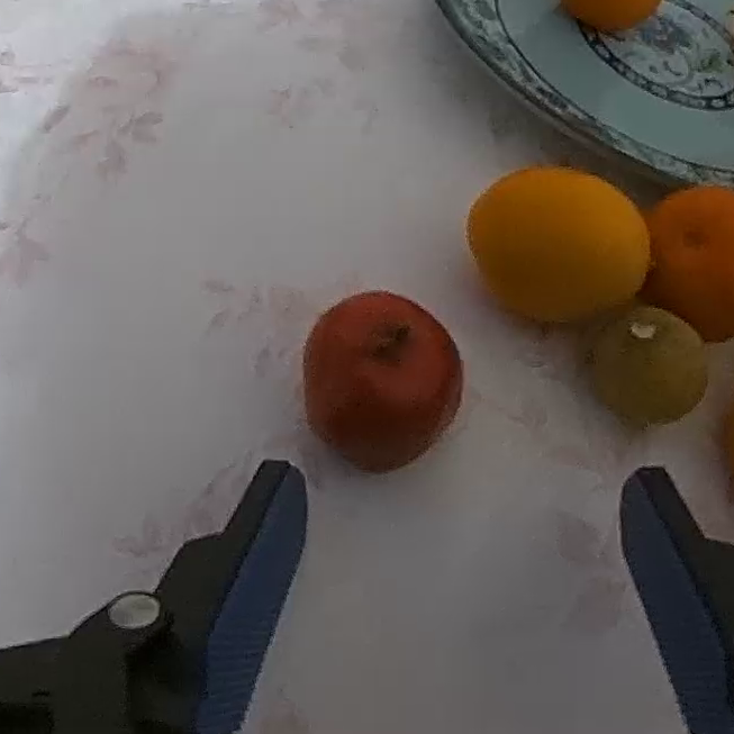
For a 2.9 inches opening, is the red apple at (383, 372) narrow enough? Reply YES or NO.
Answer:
YES.
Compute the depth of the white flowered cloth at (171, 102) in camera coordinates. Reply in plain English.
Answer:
Seen from the camera, the white flowered cloth at (171, 102) lies at a depth of 6.7 inches.
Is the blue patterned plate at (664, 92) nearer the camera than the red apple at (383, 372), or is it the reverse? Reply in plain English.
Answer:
When the blue patterned plate at (664, 92) and the red apple at (383, 372) are compared by distance to the camera, the closer is the red apple.
